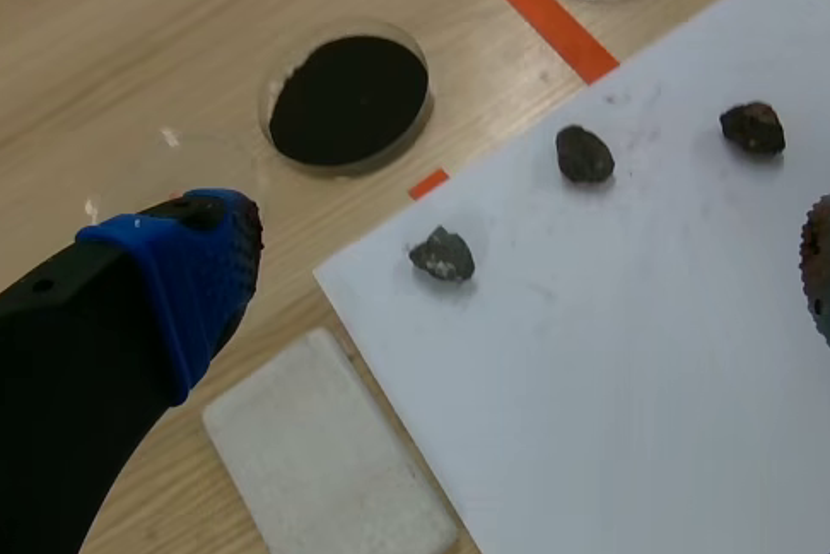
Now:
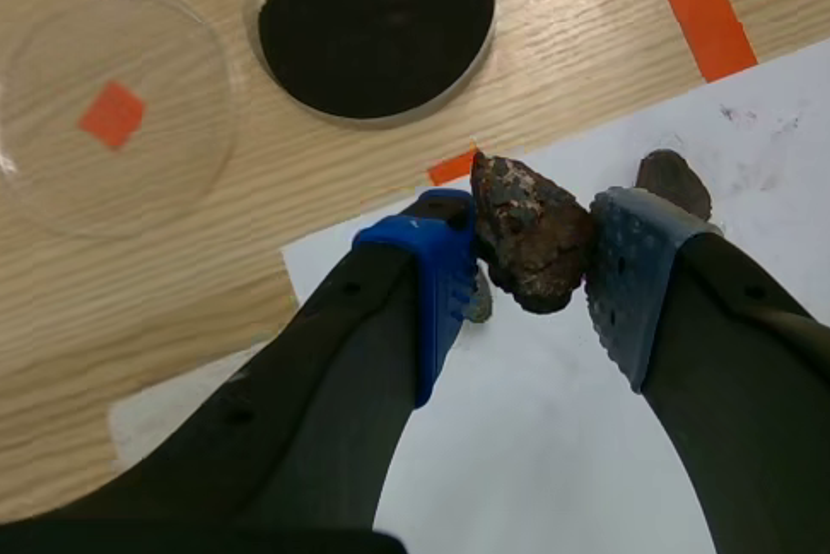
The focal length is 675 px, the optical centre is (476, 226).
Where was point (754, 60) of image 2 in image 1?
[616, 63]
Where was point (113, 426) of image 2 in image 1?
[210, 416]
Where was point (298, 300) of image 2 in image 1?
[333, 302]
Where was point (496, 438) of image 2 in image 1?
[502, 360]
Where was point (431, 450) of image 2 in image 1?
[455, 382]
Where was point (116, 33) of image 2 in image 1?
[173, 162]
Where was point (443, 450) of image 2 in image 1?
[464, 380]
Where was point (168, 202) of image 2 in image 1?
hidden
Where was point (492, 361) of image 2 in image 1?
[486, 306]
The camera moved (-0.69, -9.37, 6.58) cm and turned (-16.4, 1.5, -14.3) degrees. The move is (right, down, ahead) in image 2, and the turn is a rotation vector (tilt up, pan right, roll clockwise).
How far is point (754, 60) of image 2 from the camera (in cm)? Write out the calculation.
Match in image 1: (616, 63)
Lens distortion: small
Corrected for the turn = (616, 63) rotated by (16.4, -1.5, 14.3) degrees = (678, -115)
Disparity in y = -115 - 60 = -175 px
Pixels from centre = -115 - 226 = -341 px
Depth = (focal length * move down - pixels from centre * move ahead) / disparity = (675 * (-9.37) - (-341) * 6.58) / (-175) = (-6324.75 - (-2243.78)) / (-175) = -4080.97 / (-175) = 23.3 cm
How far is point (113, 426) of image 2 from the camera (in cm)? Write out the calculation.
Match in image 1: (210, 416)
Lens distortion: small
Corrected for the turn = (210, 416) rotated by (16.4, -1.5, 14.3) degrees = (182, 149)
Disparity in y = 149 - 426 = -277 px
Pixels from centre = 149 - 226 = -77 px
Depth = (focal length * move down - pixels from centre * move ahead) / disparity = (675 * (-9.37) - (-77) * 6.58) / (-277) = (-6324.75 - (-506.66)) / (-277) = -5818.09 / (-277) = 21.0 cm
